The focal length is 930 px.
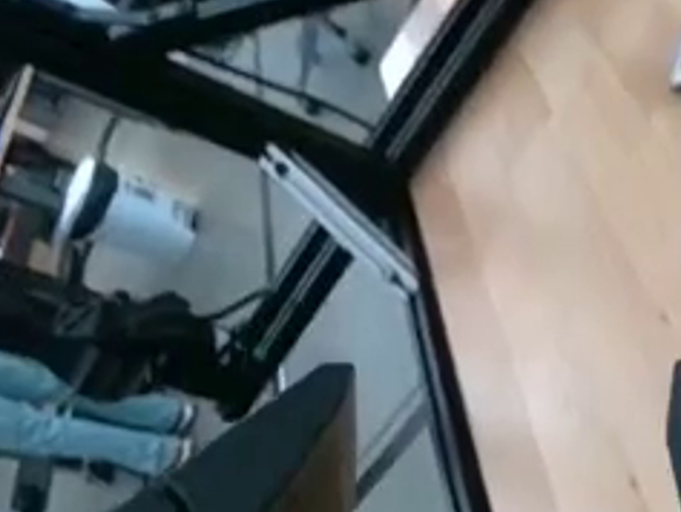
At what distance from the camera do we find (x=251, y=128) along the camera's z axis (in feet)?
2.246

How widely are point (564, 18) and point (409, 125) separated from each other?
0.509ft

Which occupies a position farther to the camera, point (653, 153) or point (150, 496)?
point (653, 153)

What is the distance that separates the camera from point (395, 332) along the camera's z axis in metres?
0.657

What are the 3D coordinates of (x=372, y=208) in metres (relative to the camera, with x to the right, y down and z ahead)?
(0.026, -0.036, 0.713)

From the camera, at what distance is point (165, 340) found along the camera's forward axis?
804 millimetres

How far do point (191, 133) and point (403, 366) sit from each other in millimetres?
225

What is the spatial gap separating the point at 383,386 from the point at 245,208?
3.723 meters

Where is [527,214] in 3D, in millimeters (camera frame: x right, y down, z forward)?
(112, -25, 549)

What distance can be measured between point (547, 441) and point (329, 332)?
33.1 cm

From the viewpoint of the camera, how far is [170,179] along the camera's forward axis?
5192 mm

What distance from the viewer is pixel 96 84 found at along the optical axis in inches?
25.60

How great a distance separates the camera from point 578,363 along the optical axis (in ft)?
1.498

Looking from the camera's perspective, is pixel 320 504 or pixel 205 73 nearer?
pixel 320 504

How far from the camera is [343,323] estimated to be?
749mm

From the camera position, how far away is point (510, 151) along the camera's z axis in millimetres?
593

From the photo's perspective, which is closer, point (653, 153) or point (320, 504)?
point (320, 504)

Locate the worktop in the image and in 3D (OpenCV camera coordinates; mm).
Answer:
(599,225), at (137, -16, 480)
